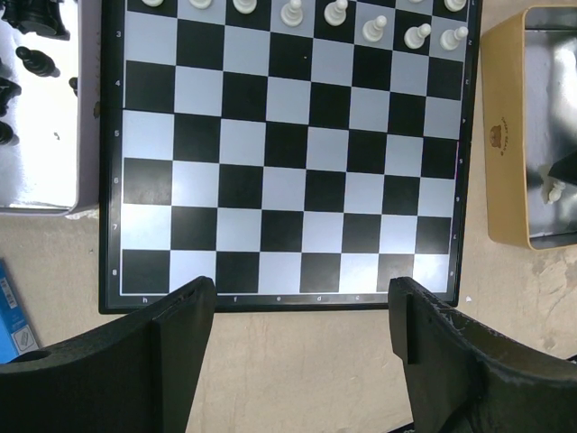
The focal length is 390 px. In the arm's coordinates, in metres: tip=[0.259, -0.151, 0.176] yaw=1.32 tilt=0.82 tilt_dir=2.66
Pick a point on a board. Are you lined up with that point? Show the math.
Board: pixel (288, 131)
Going straight down, the gripper lands at: (269, 245)
Offset right in the picture ≈ 0.014 m
Offset up in the picture ≈ 0.084 m
Picture right, in the arm's axes = (cos(yaw), sin(yaw)) = (cos(1.32), sin(1.32)) = (0.248, 0.969)
Picture up, in the arm's axes = (-sin(yaw), cos(yaw)) = (-0.969, 0.248)
Move = offset right × picture right + offset up × picture up = 0.014 × (0.248, 0.969) + 0.084 × (-0.969, 0.248) = (-0.078, 0.034) m
Target = tip + move = (0.259, -0.151) + (-0.078, 0.034) = (0.181, -0.117) m
Length of the move = √((-0.078)² + 0.034²) = 0.085 m
Lined up (within 0.02 m)? 0.085 ≥ 0.02, so no
